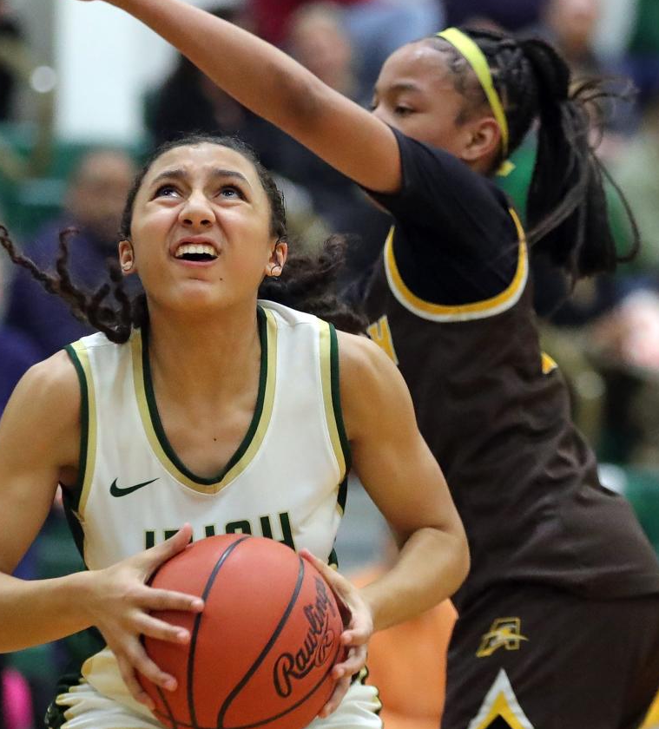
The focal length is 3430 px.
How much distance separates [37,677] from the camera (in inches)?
451

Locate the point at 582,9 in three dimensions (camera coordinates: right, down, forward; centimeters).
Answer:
(136, -190, 1839)

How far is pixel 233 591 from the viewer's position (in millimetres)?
5314

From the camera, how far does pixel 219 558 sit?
5.38 metres

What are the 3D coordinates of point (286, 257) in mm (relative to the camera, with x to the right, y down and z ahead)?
(-83, -209, 6666)

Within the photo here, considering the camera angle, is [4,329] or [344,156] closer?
[344,156]

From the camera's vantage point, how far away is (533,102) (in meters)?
7.45

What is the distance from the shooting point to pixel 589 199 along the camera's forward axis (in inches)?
288

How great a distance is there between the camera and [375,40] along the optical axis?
1807cm

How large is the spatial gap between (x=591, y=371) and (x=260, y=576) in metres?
9.79

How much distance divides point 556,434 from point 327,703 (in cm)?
155

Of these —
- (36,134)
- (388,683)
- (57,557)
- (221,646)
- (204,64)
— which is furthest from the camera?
(36,134)

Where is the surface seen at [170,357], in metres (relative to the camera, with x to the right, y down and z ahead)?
(-0.29, -0.01, 6.15)

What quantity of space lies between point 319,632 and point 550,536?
1.45 m

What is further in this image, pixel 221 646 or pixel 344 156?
pixel 344 156

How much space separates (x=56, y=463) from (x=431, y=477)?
69 cm

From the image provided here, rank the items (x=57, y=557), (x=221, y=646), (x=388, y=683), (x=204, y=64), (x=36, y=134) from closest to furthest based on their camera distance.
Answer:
(x=221, y=646) < (x=204, y=64) < (x=388, y=683) < (x=57, y=557) < (x=36, y=134)

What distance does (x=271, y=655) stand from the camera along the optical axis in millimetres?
5284

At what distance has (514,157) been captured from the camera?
7.91 meters

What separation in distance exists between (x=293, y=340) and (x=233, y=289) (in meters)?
0.34

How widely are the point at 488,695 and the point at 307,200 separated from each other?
29.9 feet

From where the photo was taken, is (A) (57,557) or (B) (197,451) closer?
(B) (197,451)

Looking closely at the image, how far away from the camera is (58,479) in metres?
6.02
